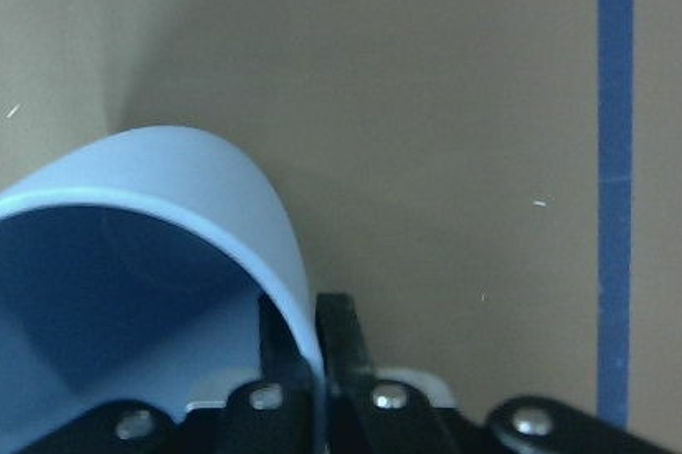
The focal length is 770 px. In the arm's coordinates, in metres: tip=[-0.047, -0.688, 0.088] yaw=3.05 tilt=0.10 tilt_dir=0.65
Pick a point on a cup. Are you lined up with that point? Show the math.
Cup: at (124, 238)
Going straight down, the gripper lands at: (308, 339)
Error right in the picture ≈ -0.058 m
Error up in the picture ≈ -0.009 m, after correcting for the viewing angle (in raw pixels, the point is above the landing spot)
Picture right, in the arm's axes = (cos(yaw), sin(yaw)) = (cos(3.05), sin(3.05)) = (-0.996, 0.091)
Picture up, in the arm's axes = (-sin(yaw), cos(yaw)) = (-0.091, -0.996)
Move = error right × picture right + error up × picture up = -0.058 × (-0.996, 0.091) + (-0.009) × (-0.091, -0.996) = (0.059, 0.004) m
New position = tip + move = (-0.047, -0.688) + (0.059, 0.004) = (0.012, -0.684) m
Length of the move = √(0.059² + 0.004²) = 0.059 m
Lined up (within 0.02 m)? 0.059 ≥ 0.02, so no
